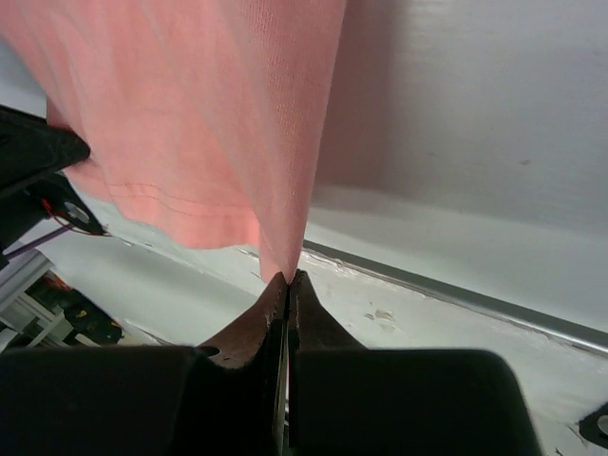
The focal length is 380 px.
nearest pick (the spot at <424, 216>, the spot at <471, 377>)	spot at <471, 377>
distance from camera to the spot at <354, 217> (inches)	7
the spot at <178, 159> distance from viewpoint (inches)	7
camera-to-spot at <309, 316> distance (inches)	4
